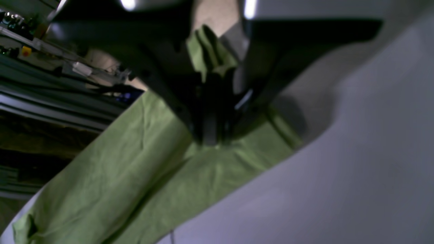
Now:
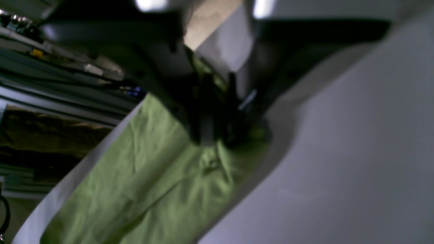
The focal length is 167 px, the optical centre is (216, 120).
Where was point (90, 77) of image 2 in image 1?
[76, 81]
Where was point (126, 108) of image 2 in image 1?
[113, 113]
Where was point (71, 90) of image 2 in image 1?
[56, 94]
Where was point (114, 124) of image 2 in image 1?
[99, 129]
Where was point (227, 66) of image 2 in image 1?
hidden
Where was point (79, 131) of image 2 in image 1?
[64, 132]
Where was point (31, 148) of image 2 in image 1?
[15, 148]
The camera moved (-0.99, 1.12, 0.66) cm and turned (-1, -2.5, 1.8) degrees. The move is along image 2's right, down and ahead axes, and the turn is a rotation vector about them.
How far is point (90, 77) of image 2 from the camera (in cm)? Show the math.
In image 1: (76, 81)
Lens distortion: too large to triangulate
Depth by eye ≈ 35.2 cm
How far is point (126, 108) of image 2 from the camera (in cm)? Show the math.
In image 1: (113, 113)
Lens distortion: too large to triangulate
Depth by eye ≈ 38.9 cm
